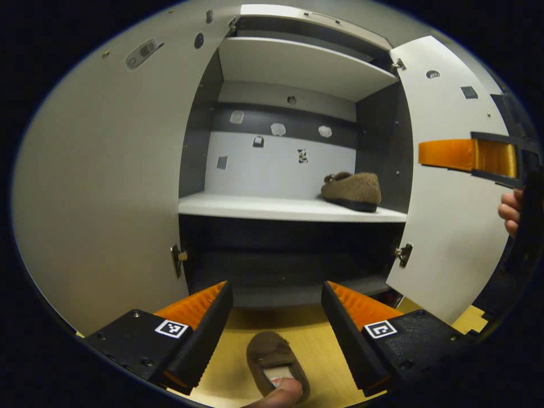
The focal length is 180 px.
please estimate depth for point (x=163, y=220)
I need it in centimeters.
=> 19.6 cm
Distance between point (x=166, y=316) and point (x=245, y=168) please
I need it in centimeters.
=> 47.6 cm
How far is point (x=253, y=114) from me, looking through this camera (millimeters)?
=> 477 mm
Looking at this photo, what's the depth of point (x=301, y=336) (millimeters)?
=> 295 mm
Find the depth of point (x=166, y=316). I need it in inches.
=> 3.1 in
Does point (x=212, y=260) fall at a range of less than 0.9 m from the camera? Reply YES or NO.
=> YES
